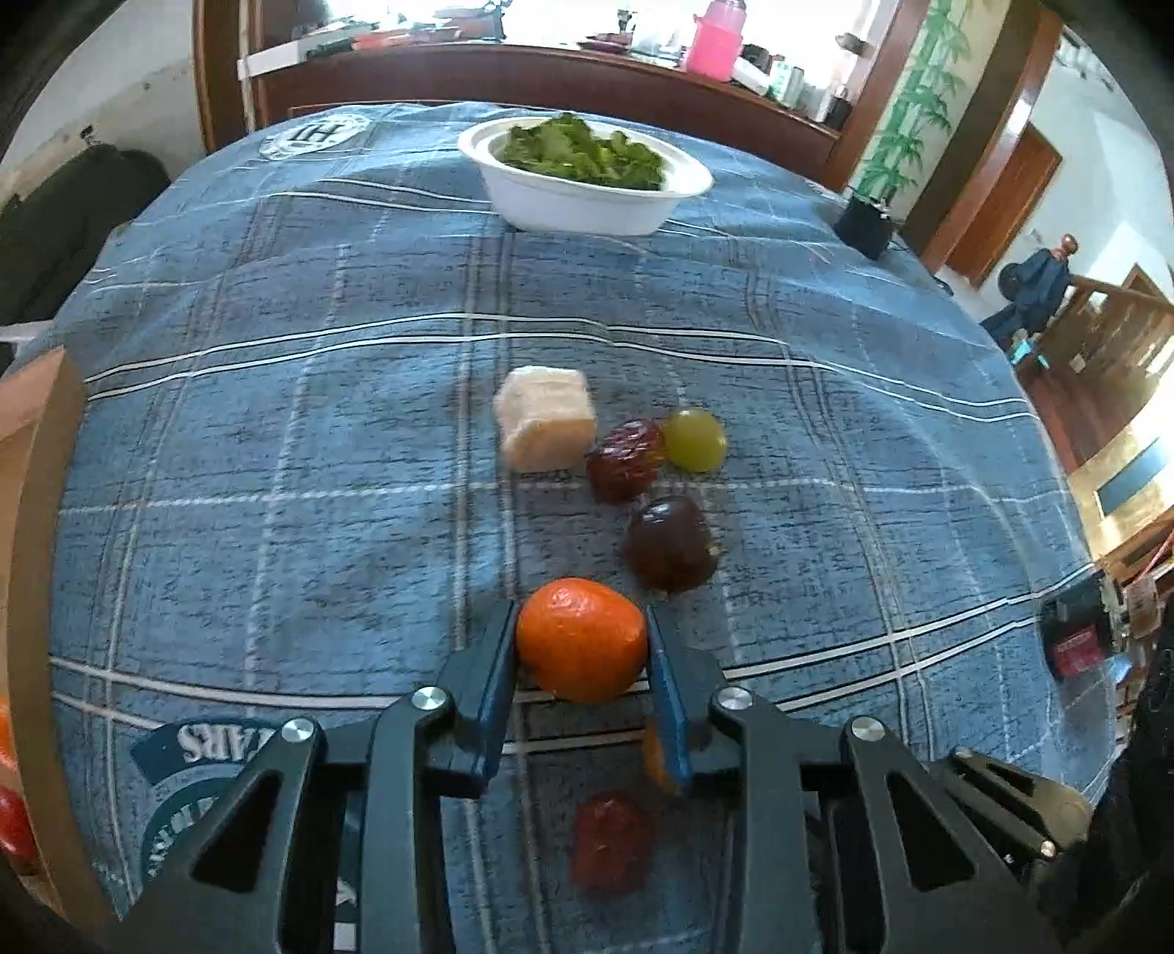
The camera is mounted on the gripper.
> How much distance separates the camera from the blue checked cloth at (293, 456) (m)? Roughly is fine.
0.14
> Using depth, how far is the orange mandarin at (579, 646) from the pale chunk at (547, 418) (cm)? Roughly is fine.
7
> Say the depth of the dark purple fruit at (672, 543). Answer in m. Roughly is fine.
0.13
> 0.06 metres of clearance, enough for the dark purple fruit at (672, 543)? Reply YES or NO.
YES.
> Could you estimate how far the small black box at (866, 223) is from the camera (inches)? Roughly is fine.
12
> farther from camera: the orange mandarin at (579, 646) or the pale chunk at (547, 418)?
pale chunk
